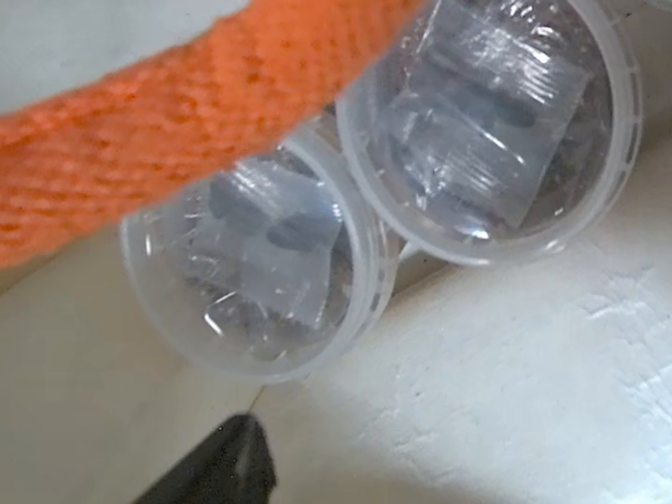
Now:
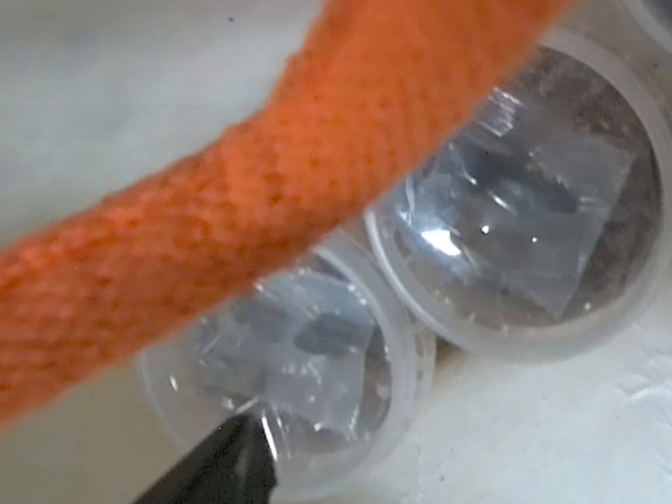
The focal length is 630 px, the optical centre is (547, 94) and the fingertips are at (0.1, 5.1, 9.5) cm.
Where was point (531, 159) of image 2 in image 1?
[494, 78]
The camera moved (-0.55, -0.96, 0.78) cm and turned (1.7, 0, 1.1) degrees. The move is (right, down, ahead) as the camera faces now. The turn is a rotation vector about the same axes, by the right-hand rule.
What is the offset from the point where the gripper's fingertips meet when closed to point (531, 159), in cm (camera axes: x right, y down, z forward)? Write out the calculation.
In image 1: (494, 78)
Lens distortion: small, but non-square pixels can throw off triangulation
Estimated depth ≈ 14.1 cm
Right of the camera = (x - centre x) · depth / focal length = (531 - 547) · 14.1 / 630 = -0.4 cm
Down from the camera = (y - centre y) · depth / focal length = (159 - 94) · 14.1 / 630 = 1.5 cm
Offset = (right, down, depth) - fingertips = (-0.4, 1.5, 14.1) - (0.1, 5.1, 9.5) = (-0.5, -3.6, 4.6) cm
Would the fingertips close on that exact spot? no
